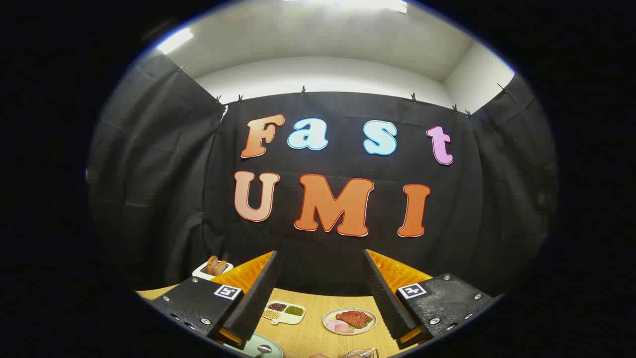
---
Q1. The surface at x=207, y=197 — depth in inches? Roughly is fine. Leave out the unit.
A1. 35

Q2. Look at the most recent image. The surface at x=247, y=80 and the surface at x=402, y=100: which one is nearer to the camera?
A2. surface at x=402, y=100

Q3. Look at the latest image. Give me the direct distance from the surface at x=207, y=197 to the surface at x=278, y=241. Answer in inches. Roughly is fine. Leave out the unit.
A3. 24

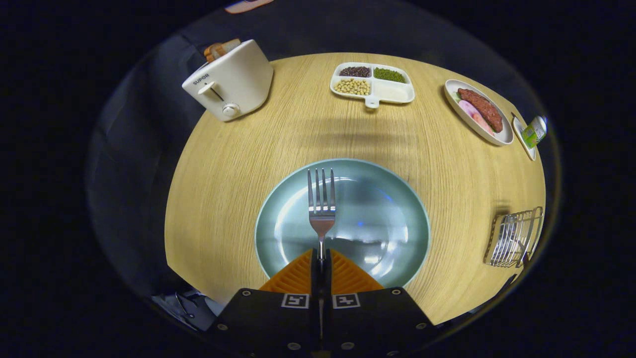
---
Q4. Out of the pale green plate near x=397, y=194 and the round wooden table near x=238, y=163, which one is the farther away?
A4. round wooden table

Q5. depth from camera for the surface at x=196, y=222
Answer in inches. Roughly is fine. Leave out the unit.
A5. 10

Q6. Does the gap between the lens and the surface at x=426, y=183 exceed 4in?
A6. Yep.

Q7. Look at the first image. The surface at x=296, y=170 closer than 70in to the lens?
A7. Yep.

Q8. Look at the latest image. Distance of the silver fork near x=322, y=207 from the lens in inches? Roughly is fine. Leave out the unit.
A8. 7

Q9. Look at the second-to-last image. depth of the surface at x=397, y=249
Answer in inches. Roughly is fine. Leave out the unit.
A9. 27

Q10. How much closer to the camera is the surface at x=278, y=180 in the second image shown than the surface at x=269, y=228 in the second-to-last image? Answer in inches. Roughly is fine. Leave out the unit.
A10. 23

